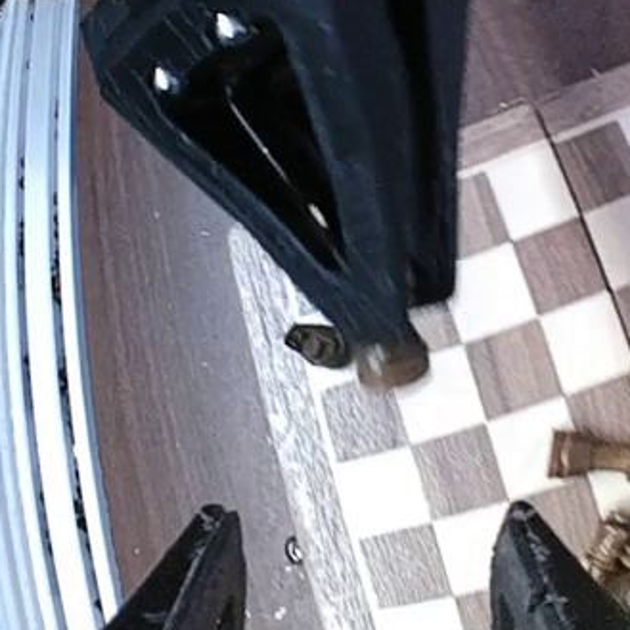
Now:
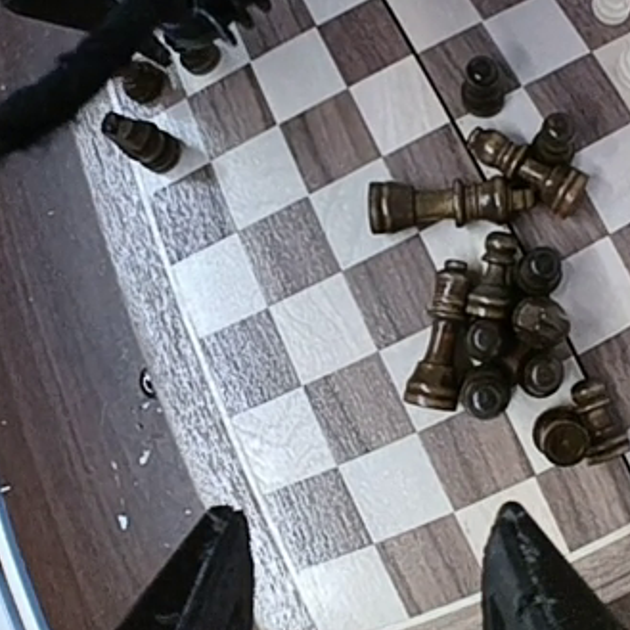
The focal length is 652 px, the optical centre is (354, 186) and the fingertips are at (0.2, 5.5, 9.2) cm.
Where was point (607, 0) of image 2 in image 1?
out of view
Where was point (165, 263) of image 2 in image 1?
[331, 460]
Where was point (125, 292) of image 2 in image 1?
[285, 477]
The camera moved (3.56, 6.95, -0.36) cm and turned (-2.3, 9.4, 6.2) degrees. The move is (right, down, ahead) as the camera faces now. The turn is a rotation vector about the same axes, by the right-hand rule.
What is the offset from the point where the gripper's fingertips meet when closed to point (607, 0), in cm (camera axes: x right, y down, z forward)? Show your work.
Same point in image 1: out of view, so can't triangulate
Estimated depth ≈ 21.8 cm
Right of the camera ≈ 9.2 cm
Down from the camera ≈ -6.7 cm
From the fingertips = (right, down, depth) - fingertips = (9.2, -6.7, 21.8) - (0.2, 5.5, 9.2) = (9.0, -12.2, 12.6) cm
If I closed now, would that point be between the fingertips? no
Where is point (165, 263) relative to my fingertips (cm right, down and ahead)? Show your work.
Same point in image 1: (331, 460)
Lens distortion: too large to triangulate
Estimated depth ≈ 24.0 cm
Right of the camera ≈ -7.2 cm
Down from the camera ≈ 2.9 cm
From the fingertips = (right, down, depth) - fingertips = (-7.2, 2.9, 24.0) - (0.2, 5.5, 9.2) = (-7.4, -2.6, 14.8) cm
If I closed now, would that point be between the fingertips? no
